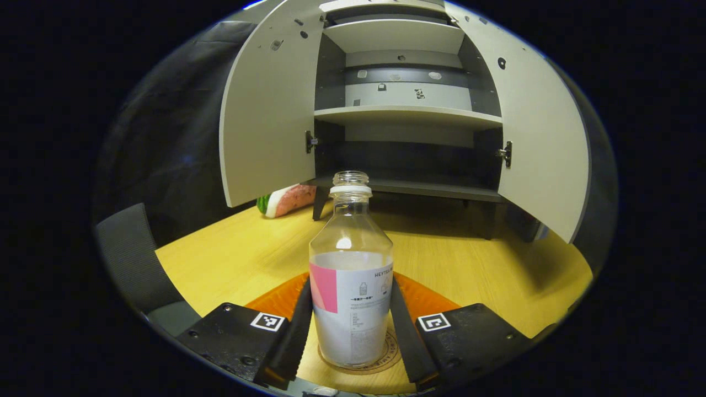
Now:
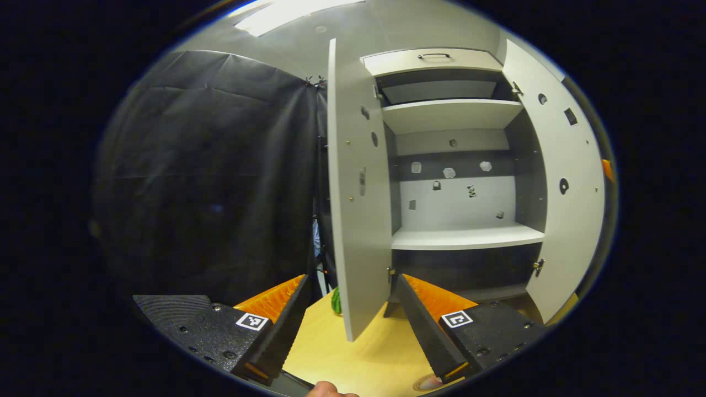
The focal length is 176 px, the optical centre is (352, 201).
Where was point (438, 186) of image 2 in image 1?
[383, 88]
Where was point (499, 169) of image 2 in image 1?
[451, 80]
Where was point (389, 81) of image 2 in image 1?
[339, 15]
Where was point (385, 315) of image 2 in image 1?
[314, 217]
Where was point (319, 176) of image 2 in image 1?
hidden
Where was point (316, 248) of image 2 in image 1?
hidden
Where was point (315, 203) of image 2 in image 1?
hidden
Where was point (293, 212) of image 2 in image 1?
hidden
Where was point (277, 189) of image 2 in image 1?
hidden
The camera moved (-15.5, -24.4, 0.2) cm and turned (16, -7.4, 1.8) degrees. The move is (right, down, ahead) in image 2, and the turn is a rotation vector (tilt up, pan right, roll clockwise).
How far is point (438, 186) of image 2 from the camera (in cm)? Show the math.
In image 1: (383, 88)
Lens distortion: too large to triangulate
Depth ≈ 60.2 cm
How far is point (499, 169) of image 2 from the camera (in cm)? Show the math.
In image 1: (451, 80)
Lens distortion: too large to triangulate
Depth ≈ 48.9 cm
